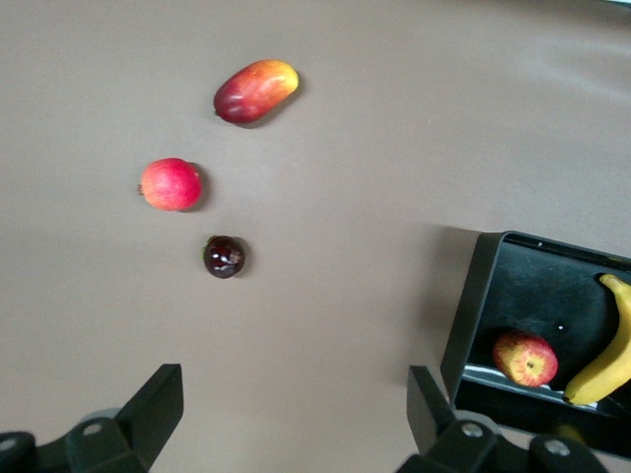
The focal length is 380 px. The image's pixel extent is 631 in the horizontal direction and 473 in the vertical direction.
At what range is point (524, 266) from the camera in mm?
550

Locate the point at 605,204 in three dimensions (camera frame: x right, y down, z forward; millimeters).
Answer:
(405, -51, 533)

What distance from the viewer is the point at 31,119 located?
58.7 centimetres

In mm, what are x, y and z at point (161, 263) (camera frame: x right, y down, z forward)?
(-246, 36, 595)

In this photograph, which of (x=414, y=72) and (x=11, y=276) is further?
(x=11, y=276)

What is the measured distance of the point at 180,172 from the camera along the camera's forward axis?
1.704 feet

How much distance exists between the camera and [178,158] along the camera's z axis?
1.891ft

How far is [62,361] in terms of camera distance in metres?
0.62

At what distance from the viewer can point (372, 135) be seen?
55.0 centimetres

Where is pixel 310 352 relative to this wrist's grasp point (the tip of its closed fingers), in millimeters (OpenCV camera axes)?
(-3, 110, 425)

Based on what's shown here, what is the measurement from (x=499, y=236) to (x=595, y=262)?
0.643 feet

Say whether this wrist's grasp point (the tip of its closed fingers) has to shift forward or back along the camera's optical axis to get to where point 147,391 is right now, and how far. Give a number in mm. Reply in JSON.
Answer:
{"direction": "back", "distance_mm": 39}

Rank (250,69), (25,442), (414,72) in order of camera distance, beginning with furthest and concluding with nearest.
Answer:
(414,72) > (250,69) > (25,442)

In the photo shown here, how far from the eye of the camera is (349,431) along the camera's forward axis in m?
0.60

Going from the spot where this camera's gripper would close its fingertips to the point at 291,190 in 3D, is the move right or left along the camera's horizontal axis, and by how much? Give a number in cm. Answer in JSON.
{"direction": "left", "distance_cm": 3.0}

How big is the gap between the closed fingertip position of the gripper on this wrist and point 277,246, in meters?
0.42

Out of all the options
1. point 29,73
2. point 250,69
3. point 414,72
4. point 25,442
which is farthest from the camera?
point 29,73

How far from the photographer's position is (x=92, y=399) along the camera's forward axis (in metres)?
0.63

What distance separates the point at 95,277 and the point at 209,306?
0.629 feet

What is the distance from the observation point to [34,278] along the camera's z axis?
613 mm

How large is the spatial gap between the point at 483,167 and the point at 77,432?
0.55 m

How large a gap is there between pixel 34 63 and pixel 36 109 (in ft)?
0.22

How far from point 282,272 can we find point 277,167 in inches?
6.21

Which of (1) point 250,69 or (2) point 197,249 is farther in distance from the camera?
(2) point 197,249

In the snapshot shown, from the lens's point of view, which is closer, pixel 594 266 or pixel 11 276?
pixel 594 266

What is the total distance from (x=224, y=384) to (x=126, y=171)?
366 mm

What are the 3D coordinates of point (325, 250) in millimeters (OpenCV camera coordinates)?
(11, 15, 571)
